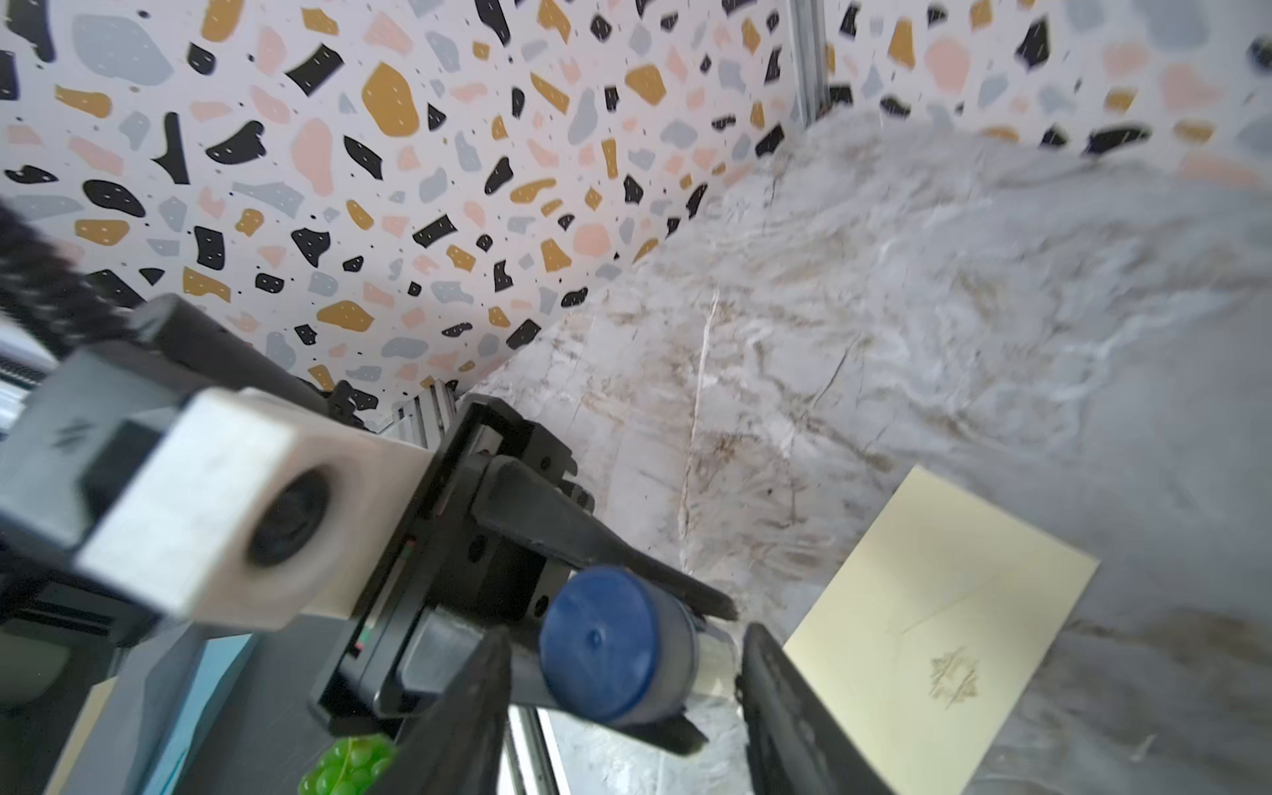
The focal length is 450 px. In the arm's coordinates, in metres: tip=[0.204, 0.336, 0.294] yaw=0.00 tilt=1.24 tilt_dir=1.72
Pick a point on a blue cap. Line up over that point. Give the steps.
Blue cap: at (598, 638)
Where the gripper would land: (620, 648)
Gap right in the picture ≈ 0.002 m
Gap up in the picture ≈ -0.002 m
Picture right, in the arm's axes = (cos(yaw), sin(yaw)) = (cos(0.00), sin(0.00)) = (1.000, 0.000)
Picture up, in the arm's axes = (-sin(yaw), cos(yaw)) = (0.000, 1.000)
Move = gap right × picture right + gap up × picture up = 0.002 × (1.000, 0.000) + (-0.002) × (0.000, 1.000) = (0.002, -0.002) m
Target = tip + move = (0.204, 0.336) + (0.002, -0.002) = (0.206, 0.334) m
Length of the move = √(0.002² + (-0.002)²) = 0.003 m
Lined up already (within 0.02 m)? 0.003 < 0.02, so yes
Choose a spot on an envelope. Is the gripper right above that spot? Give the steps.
Envelope: at (921, 641)
Where the gripper would land: (620, 648)
Gap right in the picture ≈ 0.097 m
Gap up in the picture ≈ 0.056 m
Picture right, in the arm's axes = (cos(yaw), sin(yaw)) = (cos(0.00), sin(0.00)) = (1.000, 0.000)
Picture up, in the arm's axes = (-sin(yaw), cos(yaw)) = (0.000, 1.000)
Move = gap right × picture right + gap up × picture up = 0.097 × (1.000, 0.000) + 0.056 × (0.000, 1.000) = (0.097, 0.056) m
Target = tip + move = (0.204, 0.336) + (0.097, 0.056) = (0.301, 0.392) m
Length of the move = √(0.097² + 0.056²) = 0.112 m
Lined up (within 0.02 m)? 0.112 ≥ 0.02, so no
